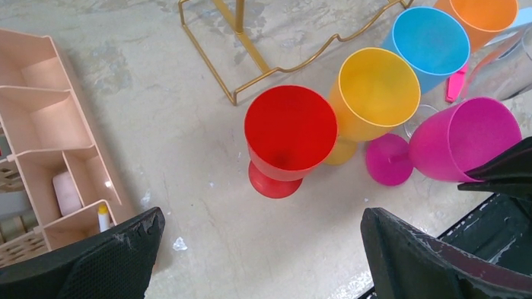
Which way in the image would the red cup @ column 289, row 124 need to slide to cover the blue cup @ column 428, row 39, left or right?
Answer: right
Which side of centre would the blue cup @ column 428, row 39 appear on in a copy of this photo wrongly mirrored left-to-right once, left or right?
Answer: left
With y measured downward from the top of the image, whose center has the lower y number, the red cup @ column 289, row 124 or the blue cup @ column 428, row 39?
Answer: the blue cup
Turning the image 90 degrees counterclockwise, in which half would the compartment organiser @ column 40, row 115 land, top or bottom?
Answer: bottom
